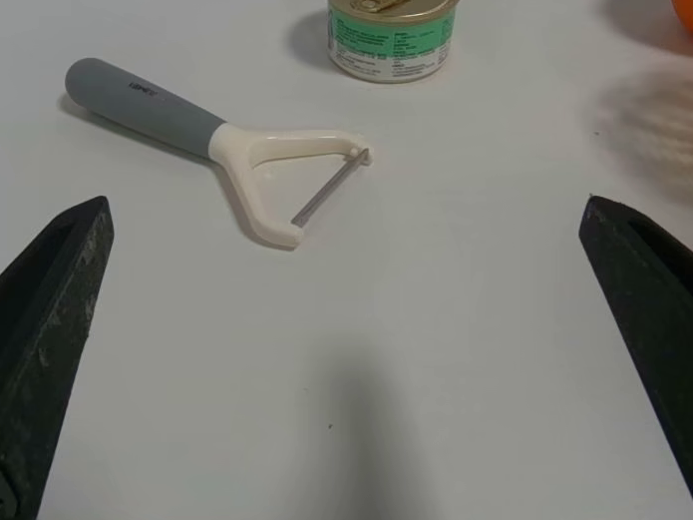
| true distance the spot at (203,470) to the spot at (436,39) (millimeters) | 214 |
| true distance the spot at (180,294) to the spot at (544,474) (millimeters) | 126 |
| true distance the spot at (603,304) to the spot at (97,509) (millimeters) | 169 |
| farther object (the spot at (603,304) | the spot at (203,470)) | spot at (603,304) |
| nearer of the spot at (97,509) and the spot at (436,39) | spot at (97,509) |
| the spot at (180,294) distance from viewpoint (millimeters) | 219 |
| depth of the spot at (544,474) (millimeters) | 182 |
